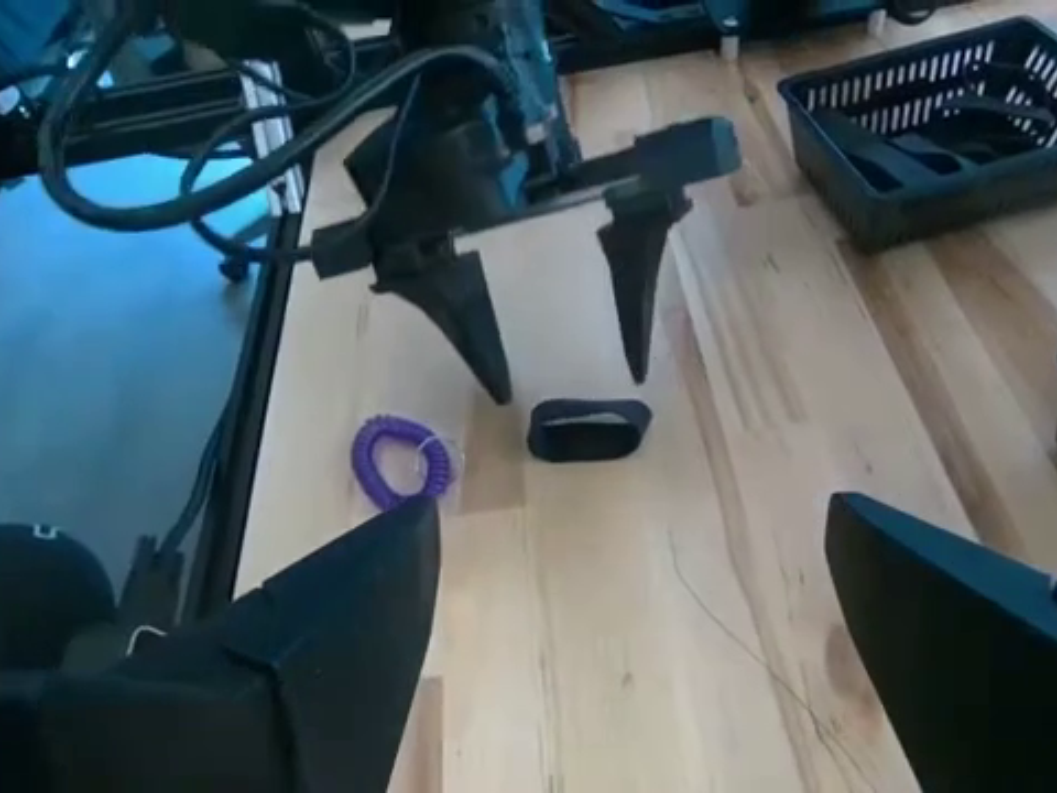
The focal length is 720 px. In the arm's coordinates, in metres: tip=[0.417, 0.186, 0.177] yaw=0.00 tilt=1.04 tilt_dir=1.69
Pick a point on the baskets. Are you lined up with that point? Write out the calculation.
Baskets: pixel (963, 122)
Spot straight below the gripper: (711, 769)
Error right in the image ≈ 0.183 m
Error up in the image ≈ 0.331 m
Image right, in the arm's axes = (cos(yaw), sin(yaw)) = (cos(0.00), sin(0.00)) = (1.000, 0.000)
Image up, in the arm's axes = (-sin(yaw), cos(yaw)) = (0.000, 1.000)
Move = error right × image right + error up × image up = 0.183 × (1.000, 0.000) + 0.331 × (0.000, 1.000) = (0.183, 0.331) m
Target = tip + move = (0.417, 0.186) + (0.183, 0.331) = (0.600, 0.517) m
Distance to move = √(0.183² + 0.331²) = 0.378 m
Lined up (within 0.02 m)? 0.378 ≥ 0.02, so no
